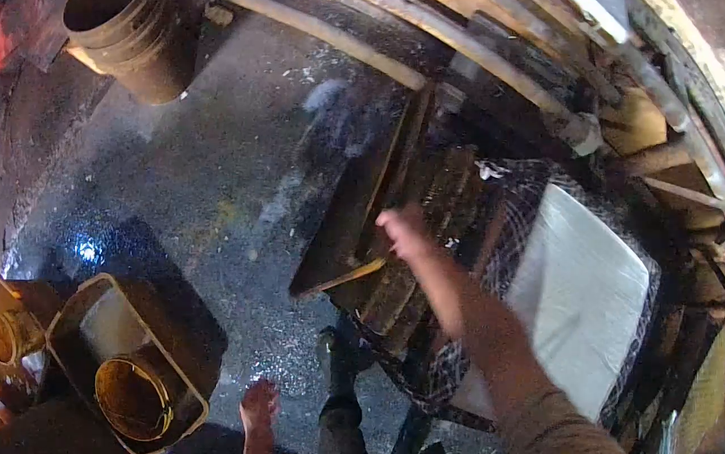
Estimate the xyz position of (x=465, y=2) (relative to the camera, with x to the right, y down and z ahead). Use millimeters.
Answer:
(415, -844, 1089)

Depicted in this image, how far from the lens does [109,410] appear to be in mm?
748

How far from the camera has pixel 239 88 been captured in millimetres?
1188

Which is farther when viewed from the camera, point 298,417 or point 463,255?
point 298,417

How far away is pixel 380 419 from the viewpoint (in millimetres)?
1203

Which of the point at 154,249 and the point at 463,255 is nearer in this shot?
the point at 463,255

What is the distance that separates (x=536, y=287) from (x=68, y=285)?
158.5 cm

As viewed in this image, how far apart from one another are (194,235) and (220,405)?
0.648 m

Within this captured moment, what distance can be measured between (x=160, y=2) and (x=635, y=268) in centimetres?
148.2

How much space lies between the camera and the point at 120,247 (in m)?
1.078

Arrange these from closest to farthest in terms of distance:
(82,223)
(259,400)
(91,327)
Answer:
(259,400) → (91,327) → (82,223)

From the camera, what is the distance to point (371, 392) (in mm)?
1197

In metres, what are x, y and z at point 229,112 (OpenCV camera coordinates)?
(-0.492, -0.426, 1.185)

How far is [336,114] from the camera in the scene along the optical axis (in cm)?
125.2

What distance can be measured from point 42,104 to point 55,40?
0.550 meters

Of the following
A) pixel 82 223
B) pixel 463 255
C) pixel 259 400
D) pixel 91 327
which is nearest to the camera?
pixel 259 400

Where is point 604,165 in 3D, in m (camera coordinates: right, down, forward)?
(0.725, -0.171, 0.839)

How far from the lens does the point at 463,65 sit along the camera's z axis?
3.501 feet

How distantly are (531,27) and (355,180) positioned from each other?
815 millimetres

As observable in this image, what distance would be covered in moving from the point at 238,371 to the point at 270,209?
0.597m

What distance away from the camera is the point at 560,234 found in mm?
675

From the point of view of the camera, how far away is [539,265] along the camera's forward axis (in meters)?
0.672
